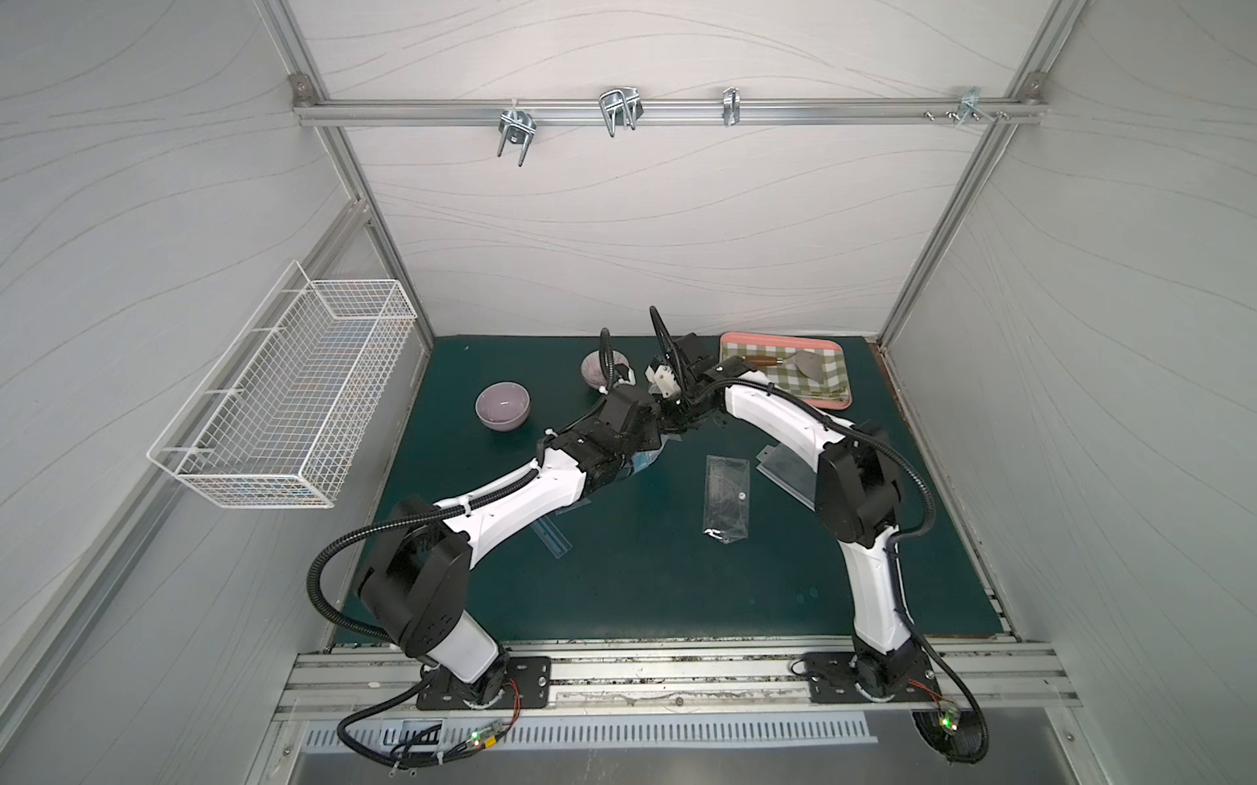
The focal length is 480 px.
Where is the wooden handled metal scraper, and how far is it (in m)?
(810, 364), 1.175 m
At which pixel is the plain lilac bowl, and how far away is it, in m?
(503, 405), 1.070 m
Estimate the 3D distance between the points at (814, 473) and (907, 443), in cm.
63.0
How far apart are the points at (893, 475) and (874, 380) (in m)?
0.66
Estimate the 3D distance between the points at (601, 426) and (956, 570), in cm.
72.1
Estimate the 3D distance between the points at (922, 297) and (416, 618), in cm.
118.7
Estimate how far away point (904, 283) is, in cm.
114.9
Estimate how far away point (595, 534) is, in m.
0.91
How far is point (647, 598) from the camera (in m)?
0.84
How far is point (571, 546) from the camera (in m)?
0.90
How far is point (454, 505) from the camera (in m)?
0.47
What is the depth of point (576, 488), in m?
0.59
